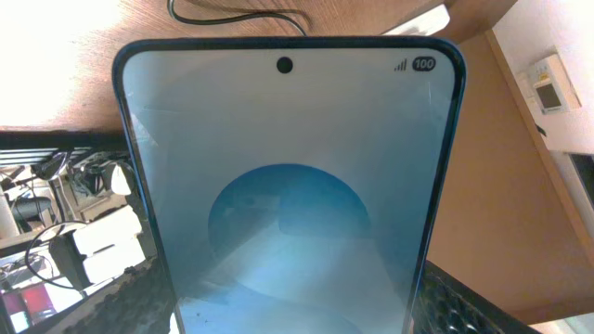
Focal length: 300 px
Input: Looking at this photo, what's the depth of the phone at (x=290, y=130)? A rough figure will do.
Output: 0.07 m
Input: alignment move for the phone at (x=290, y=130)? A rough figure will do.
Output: 0.00 m to the left, 0.05 m up
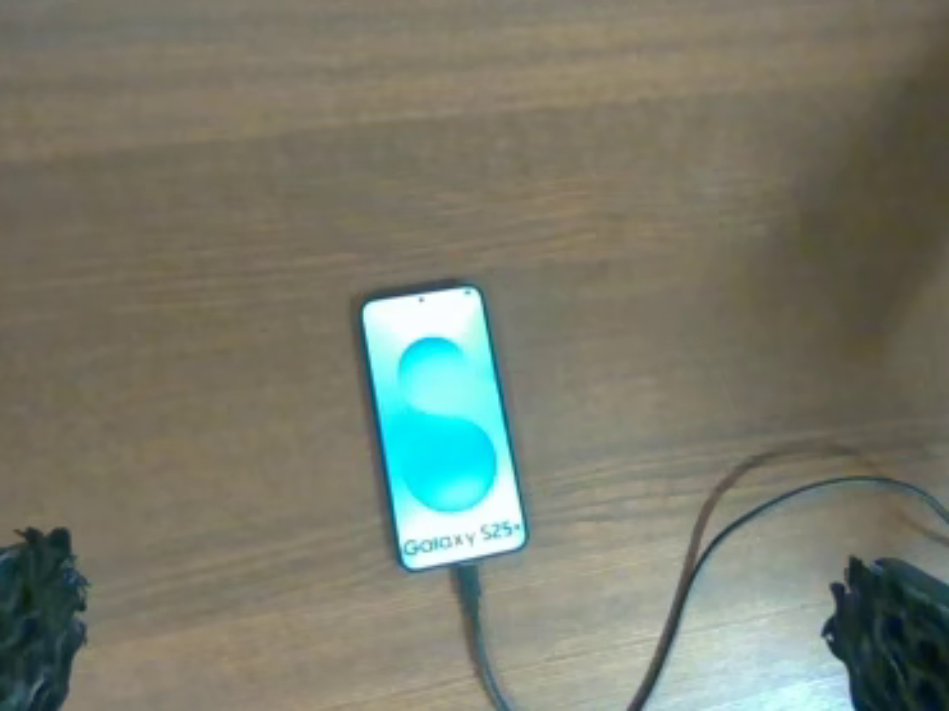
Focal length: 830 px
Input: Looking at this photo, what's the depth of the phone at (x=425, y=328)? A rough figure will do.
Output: 0.50 m
